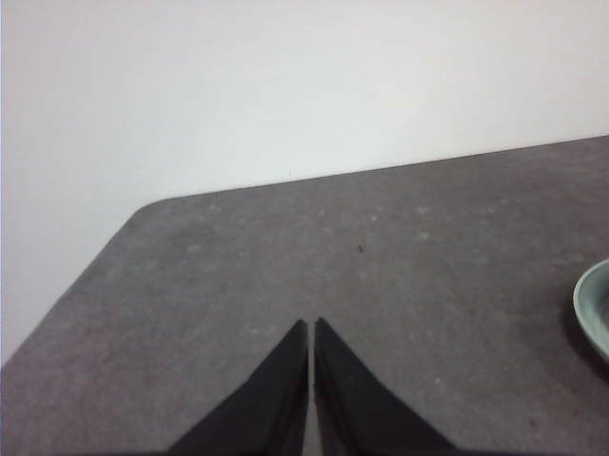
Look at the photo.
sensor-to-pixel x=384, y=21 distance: 25.3 inches
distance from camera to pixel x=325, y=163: 28.6 inches
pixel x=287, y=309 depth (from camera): 16.0 inches
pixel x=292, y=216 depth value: 24.0 inches
